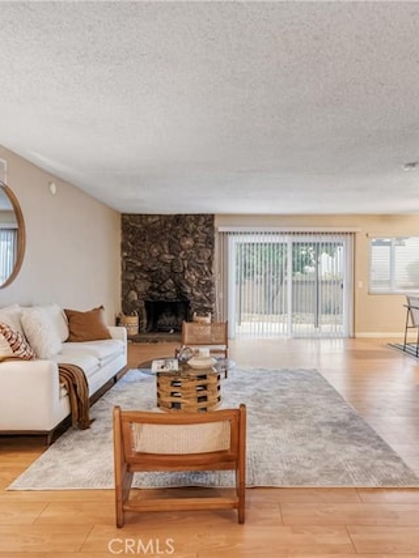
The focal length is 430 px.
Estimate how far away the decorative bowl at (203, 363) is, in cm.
321.9
